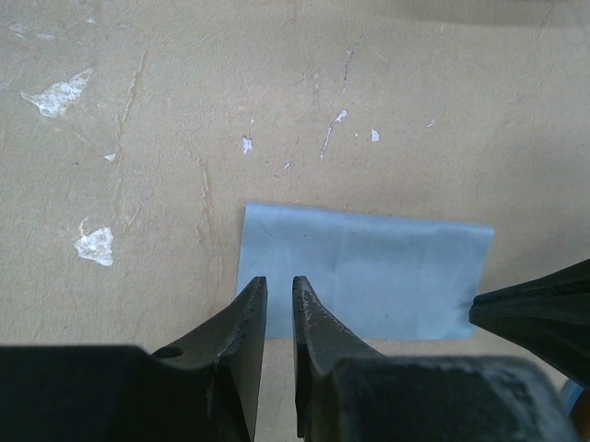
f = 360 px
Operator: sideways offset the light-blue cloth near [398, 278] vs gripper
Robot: About 0.064 metres to the right.
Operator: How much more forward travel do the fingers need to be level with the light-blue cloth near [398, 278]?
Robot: That'd be 0.031 metres.
